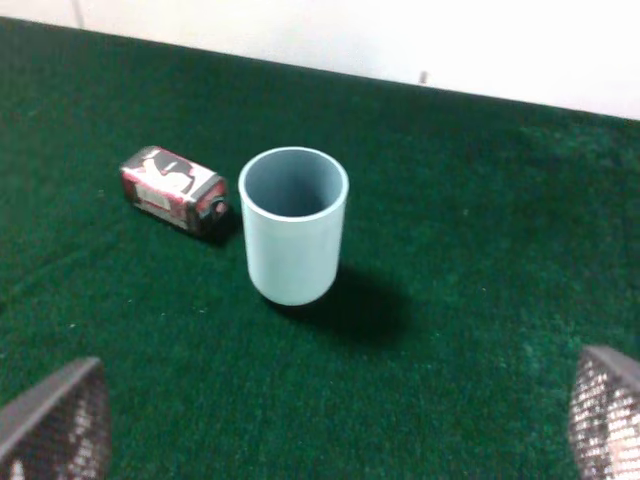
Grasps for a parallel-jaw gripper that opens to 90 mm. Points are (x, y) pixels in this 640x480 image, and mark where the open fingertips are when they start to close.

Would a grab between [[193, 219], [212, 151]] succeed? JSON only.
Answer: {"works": false, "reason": "finger_hits_object"}

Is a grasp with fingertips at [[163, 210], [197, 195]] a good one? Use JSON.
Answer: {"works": false, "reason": "too_narrow"}

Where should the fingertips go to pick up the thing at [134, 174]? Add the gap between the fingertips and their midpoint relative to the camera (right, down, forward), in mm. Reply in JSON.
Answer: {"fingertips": [[160, 228], [229, 190]], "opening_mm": 69, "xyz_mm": [-102, -29, 507]}

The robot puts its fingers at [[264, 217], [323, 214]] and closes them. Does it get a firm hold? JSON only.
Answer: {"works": false, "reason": "too_narrow"}

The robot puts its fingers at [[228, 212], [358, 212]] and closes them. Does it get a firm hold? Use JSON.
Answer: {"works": true}

